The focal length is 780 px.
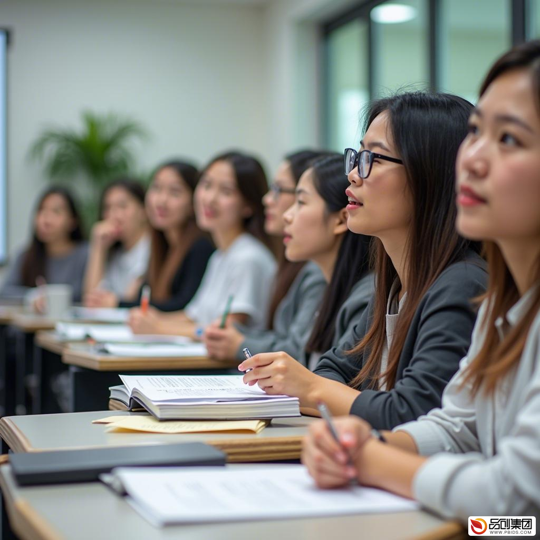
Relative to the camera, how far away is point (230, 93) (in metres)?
6.44

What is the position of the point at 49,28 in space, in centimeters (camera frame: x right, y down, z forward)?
(-172, -189, 607)

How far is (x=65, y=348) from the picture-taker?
2.56 meters

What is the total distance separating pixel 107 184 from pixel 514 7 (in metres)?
2.76

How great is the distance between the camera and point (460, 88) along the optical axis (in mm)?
4301

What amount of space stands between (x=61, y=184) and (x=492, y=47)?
11.5 ft

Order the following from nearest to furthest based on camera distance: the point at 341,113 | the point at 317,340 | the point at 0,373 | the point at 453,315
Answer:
1. the point at 453,315
2. the point at 317,340
3. the point at 0,373
4. the point at 341,113

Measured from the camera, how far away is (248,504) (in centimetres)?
89

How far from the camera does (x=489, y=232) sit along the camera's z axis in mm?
997

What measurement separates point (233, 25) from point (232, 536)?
606 cm

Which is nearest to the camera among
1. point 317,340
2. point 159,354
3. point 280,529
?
point 280,529

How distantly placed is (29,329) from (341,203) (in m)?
1.71

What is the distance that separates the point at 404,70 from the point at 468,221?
4127 mm

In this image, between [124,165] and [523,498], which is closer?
[523,498]

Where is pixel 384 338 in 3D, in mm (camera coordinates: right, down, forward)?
(226, 135, 1534)

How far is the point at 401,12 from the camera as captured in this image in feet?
15.9

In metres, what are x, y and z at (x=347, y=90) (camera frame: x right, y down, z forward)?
(0.55, -1.27, 5.53)

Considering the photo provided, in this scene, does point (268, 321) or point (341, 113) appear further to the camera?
point (341, 113)

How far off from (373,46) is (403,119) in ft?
12.5

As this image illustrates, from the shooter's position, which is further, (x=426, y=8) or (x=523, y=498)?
(x=426, y=8)

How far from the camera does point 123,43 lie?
6.24 meters

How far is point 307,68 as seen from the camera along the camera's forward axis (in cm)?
575

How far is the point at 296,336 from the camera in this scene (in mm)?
2281
